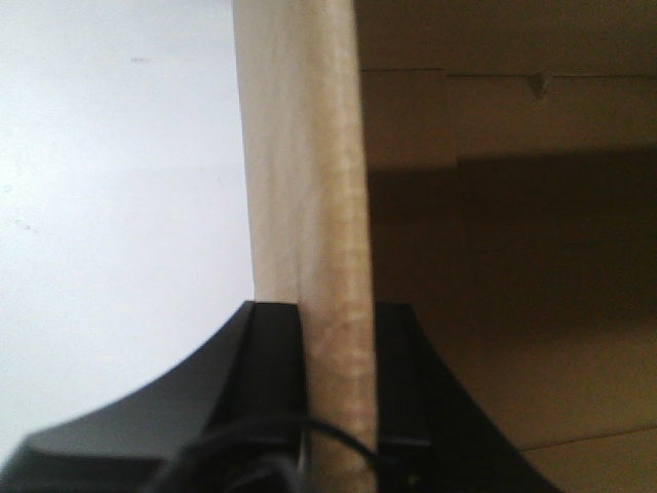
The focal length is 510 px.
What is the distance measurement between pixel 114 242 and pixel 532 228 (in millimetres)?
320

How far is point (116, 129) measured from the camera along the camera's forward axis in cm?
42.7

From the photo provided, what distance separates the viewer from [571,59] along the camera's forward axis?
377mm

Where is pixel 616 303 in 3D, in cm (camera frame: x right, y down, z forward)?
(22.1, 6.1, 37.5)

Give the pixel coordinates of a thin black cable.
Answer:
[339, 437]

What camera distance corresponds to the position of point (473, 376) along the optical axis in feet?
1.111

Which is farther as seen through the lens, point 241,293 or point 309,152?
point 241,293

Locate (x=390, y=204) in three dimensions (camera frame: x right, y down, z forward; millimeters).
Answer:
(51, -12, 351)

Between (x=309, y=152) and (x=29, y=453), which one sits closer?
(x=29, y=453)

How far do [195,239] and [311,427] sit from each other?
349mm

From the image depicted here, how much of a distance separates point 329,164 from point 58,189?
1.249ft

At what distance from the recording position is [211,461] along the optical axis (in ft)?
0.200

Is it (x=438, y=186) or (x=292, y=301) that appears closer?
(x=292, y=301)

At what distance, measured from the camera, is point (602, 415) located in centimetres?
34.5

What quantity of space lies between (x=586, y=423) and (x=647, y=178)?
0.202 m

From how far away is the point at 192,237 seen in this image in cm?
40.9

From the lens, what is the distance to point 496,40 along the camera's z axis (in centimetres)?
33.5

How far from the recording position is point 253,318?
0.103 meters
